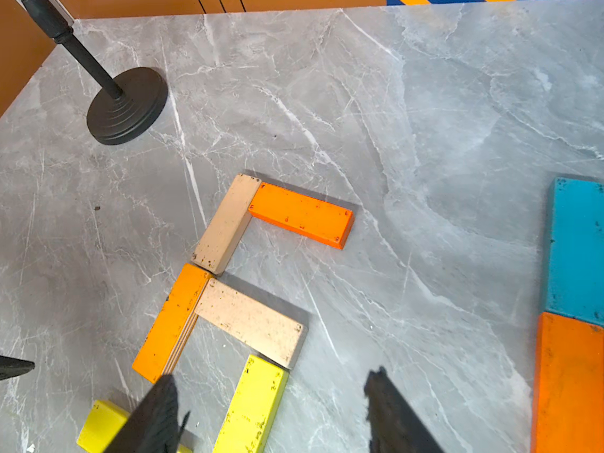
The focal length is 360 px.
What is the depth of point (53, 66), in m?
0.606
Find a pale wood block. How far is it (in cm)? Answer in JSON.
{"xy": [225, 229], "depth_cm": 31.9}
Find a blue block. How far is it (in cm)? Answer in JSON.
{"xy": [580, 200], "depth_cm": 23.8}
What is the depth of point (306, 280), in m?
0.289
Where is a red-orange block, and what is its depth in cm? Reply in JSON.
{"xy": [569, 442], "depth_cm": 18.7}
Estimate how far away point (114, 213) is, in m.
0.394
